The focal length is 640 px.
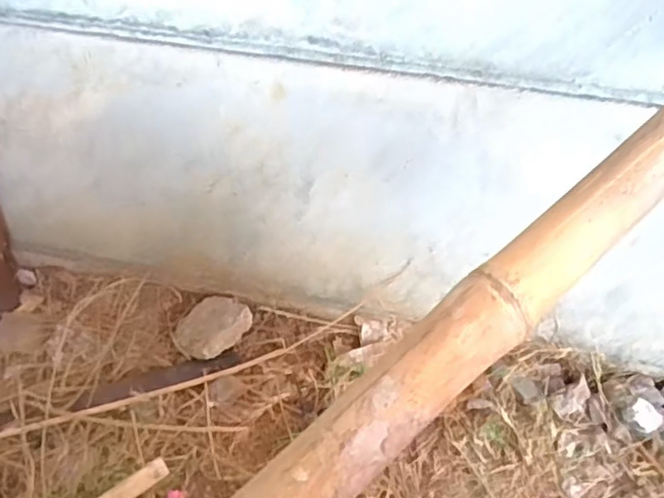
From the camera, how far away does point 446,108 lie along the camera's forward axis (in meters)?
0.70

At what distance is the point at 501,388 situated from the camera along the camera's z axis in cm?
85.5

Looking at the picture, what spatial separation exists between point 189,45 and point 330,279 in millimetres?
379

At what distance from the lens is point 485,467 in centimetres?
79.6

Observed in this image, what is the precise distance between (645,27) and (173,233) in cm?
65.3

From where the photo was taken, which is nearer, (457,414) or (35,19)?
(35,19)

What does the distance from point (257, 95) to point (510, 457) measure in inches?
21.44

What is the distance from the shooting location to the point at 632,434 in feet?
2.76

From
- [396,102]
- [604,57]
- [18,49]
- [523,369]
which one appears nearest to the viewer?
[604,57]

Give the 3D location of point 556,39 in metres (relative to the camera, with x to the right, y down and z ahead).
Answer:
(0.215, -0.201, 0.613)

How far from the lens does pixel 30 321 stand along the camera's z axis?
988mm

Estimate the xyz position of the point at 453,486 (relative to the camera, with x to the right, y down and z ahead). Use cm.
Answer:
(15.1, 29.5, 79.5)

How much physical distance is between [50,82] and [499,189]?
0.58 metres

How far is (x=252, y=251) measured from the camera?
3.051 ft

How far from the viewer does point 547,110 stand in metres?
0.69

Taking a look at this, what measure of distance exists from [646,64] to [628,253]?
0.26 meters

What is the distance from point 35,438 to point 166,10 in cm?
55.0

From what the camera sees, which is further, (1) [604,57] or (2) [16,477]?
(2) [16,477]

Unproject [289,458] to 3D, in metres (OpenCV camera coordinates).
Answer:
(-0.018, 0.089, 0.272)

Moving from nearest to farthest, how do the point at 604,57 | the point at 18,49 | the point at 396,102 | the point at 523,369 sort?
the point at 604,57 → the point at 396,102 → the point at 18,49 → the point at 523,369

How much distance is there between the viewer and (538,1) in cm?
59.3

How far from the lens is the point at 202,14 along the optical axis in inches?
27.52

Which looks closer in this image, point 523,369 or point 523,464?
point 523,464
